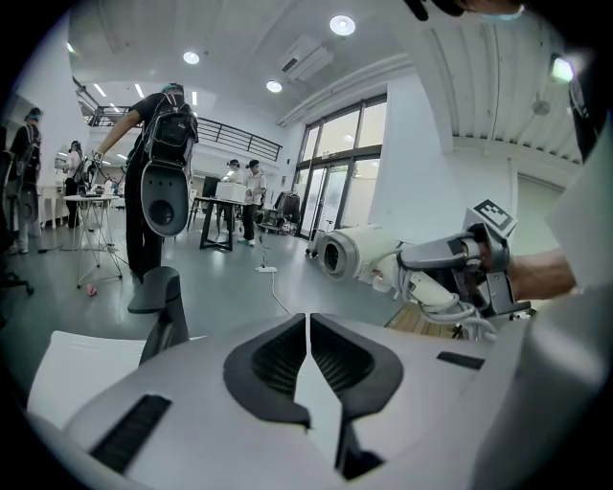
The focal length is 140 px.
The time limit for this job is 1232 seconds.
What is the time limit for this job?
1232 seconds
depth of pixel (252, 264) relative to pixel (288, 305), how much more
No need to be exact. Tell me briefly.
Looks like 0.6 m.
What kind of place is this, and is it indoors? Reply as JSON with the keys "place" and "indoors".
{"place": "large open workspace", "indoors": true}
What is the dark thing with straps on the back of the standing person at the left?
It looks like a backpack.
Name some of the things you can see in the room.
People, tables, a chair, glass doors, ceiling lights
